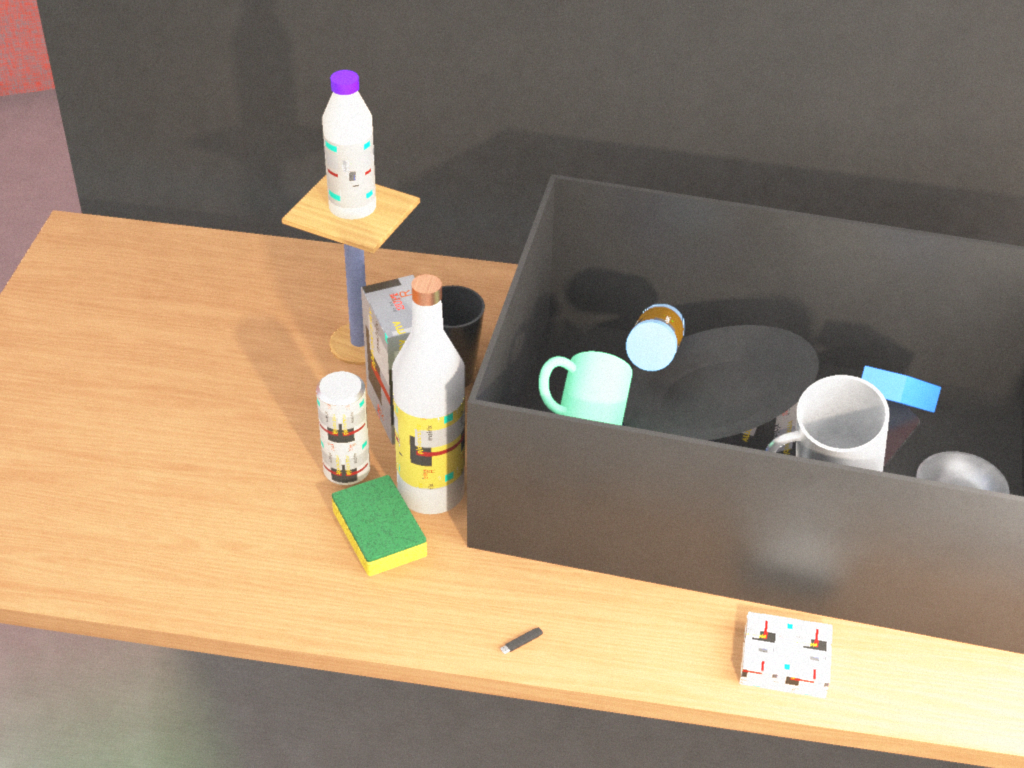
Q1. How far away does the plug at (521, 640) sit from the point where this was shot?
a: 0.8 metres
b: 1.6 metres
A1. b

Q2. How far into the scene is the can at (343, 428), counting from the camera?
a: 1.0 metres
b: 2.8 metres
c: 1.7 metres
A2. c

Q3. Camera-to-bottle at (429, 408) range?
a: 2.3 metres
b: 1.6 metres
c: 1.1 metres
d: 0.8 metres
A3. b

